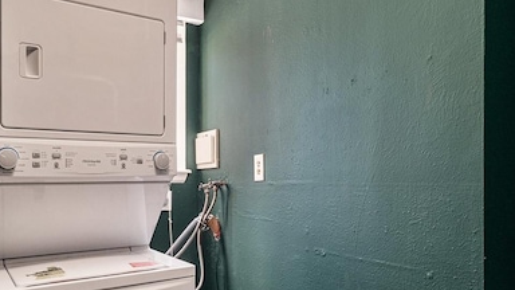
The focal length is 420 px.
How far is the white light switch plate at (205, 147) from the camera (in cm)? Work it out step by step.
Endpoints: (206, 130), (207, 169)
Actual size ≈ 26.6 cm
Size in the image = √((207 - 206)² + (169 - 130)²) = 39 px
Distance from the camera = focal length × actual size / size in the image = 420 × 26.6 / 39 = 286.5 cm
